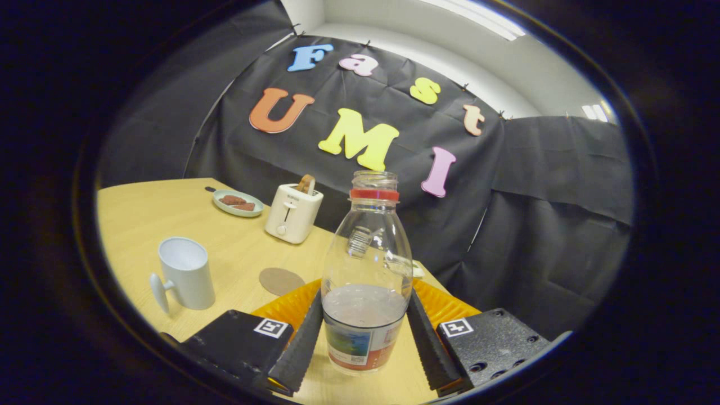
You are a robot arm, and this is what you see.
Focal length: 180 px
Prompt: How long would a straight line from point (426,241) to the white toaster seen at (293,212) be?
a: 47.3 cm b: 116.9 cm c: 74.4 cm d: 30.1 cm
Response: c

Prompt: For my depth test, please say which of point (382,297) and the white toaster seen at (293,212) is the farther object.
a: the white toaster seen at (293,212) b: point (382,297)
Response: a

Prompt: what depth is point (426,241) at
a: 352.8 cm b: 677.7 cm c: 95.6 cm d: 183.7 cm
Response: c

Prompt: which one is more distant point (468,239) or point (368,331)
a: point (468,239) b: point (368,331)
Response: a

